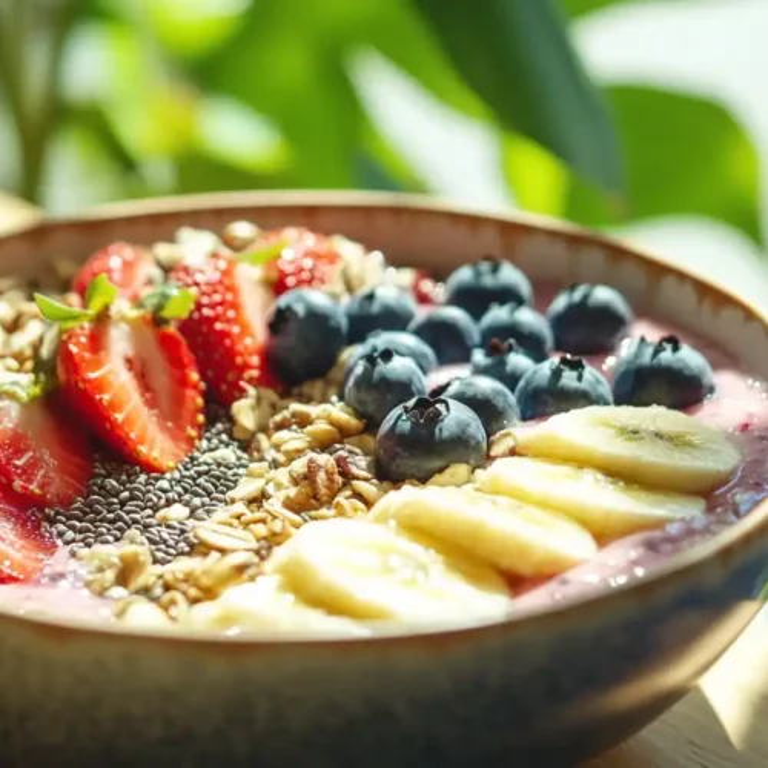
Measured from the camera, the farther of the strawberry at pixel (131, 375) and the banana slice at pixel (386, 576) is the strawberry.
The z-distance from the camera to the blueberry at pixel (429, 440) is 0.340 m.
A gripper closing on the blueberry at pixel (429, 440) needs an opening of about 0.016 m.
